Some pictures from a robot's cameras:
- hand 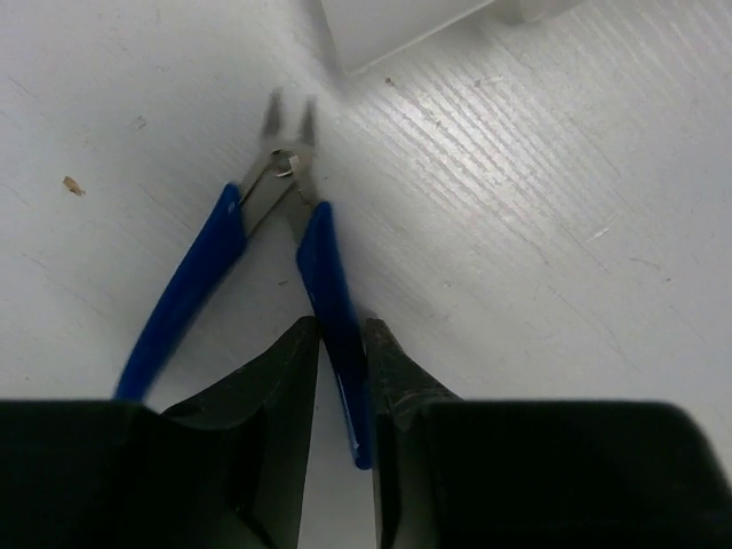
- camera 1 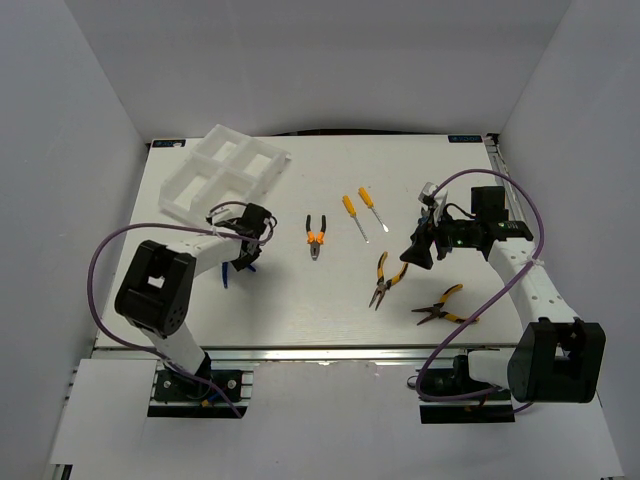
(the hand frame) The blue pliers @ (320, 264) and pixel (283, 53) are 0.062 metres apart.
